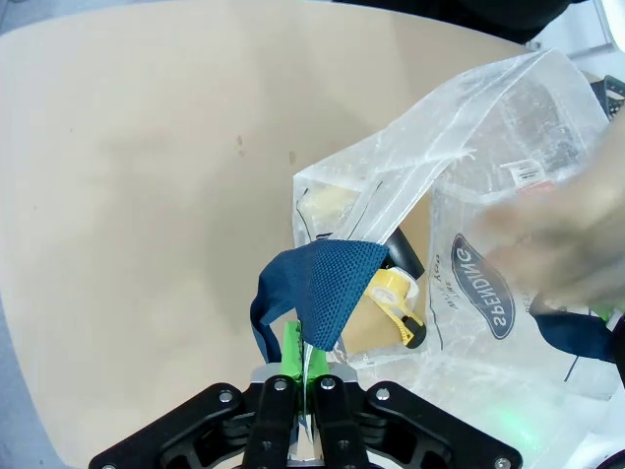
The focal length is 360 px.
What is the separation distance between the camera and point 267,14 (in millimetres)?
374

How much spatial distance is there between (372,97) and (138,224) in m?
0.312

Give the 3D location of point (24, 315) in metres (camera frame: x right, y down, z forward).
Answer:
(-0.345, 0.095, 0.320)

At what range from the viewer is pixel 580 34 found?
109.0cm

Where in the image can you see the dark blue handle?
[318,285]

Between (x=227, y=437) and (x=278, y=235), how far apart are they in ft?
1.021

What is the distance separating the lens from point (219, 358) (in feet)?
1.271

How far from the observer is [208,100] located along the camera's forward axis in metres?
0.366

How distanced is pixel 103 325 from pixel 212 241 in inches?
6.34

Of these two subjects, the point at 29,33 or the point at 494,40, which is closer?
the point at 29,33

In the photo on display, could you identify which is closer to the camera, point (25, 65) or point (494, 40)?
point (25, 65)

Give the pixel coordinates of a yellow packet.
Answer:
(393, 295)

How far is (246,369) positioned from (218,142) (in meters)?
0.263

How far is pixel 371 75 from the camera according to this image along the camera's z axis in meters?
0.413

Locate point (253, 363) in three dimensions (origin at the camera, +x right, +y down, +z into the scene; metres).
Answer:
(-0.069, 0.151, 0.398)

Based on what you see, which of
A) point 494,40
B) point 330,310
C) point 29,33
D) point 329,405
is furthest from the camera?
point 494,40

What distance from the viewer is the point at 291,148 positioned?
1.299ft

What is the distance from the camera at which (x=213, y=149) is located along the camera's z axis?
1.221 ft

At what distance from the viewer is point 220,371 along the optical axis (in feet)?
1.276
